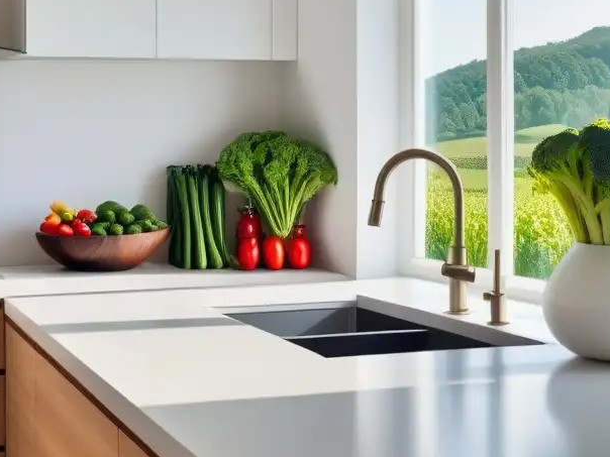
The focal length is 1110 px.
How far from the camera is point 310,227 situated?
387 centimetres

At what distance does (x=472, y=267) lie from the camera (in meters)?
2.51

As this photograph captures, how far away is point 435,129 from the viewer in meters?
3.44

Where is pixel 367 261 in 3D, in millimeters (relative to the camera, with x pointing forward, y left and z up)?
(3531, -196, -105)

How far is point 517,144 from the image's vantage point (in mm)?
3025

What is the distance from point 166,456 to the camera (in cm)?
145

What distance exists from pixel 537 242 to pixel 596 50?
1.74ft

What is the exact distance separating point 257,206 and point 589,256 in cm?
193

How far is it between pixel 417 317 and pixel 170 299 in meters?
0.62

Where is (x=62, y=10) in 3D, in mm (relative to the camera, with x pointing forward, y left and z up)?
(3483, 777, 699)

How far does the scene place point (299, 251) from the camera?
370 cm

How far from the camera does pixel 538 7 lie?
2.93 m

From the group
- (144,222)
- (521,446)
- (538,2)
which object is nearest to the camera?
(521,446)

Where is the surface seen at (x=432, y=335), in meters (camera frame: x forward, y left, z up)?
(2.64, -0.30, -0.25)

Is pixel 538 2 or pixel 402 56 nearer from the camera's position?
pixel 538 2

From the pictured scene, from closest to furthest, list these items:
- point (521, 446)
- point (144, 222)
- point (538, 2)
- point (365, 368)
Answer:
1. point (521, 446)
2. point (365, 368)
3. point (538, 2)
4. point (144, 222)

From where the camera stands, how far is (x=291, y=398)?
1.64 metres

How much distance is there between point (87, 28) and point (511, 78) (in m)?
1.37

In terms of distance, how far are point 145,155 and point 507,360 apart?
217 centimetres

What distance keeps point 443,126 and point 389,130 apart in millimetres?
225

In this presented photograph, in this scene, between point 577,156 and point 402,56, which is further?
point 402,56

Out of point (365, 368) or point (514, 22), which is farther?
point (514, 22)

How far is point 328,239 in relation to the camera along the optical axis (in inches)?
146
